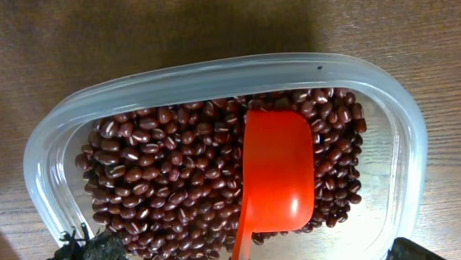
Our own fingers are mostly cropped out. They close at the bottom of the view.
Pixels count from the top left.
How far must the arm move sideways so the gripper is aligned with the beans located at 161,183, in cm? Left 4.7 cm
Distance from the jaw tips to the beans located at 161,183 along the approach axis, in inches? Roughly 1.5 in
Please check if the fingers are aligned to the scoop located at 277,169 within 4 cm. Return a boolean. True
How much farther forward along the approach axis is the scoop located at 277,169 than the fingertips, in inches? Roughly 1.0 in
